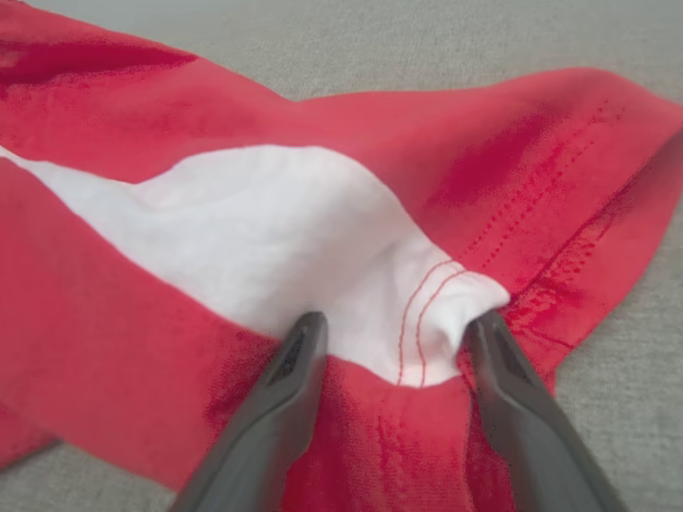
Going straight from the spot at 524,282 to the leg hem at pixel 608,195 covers 3.0 cm.
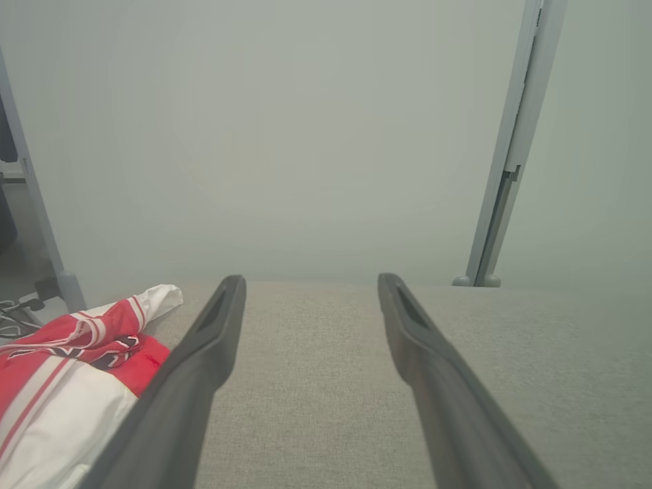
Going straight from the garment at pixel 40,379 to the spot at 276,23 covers 63.0 cm.
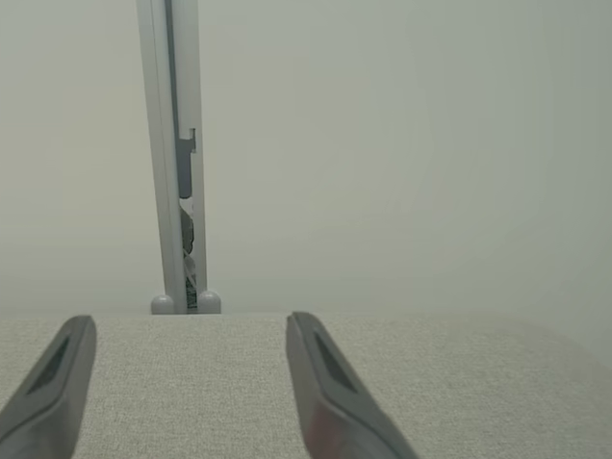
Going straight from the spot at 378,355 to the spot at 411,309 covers 42.8 cm.
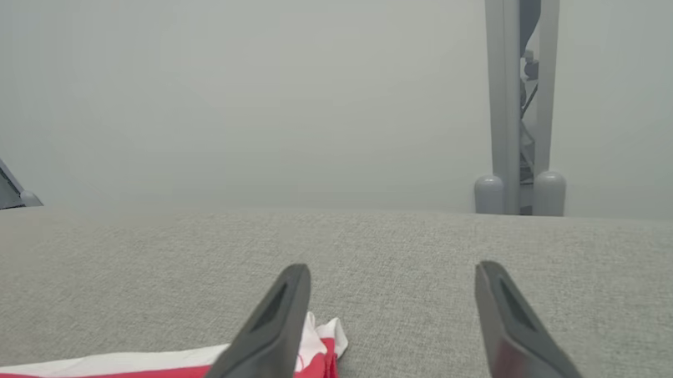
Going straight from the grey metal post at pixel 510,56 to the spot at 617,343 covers 38.6 cm.
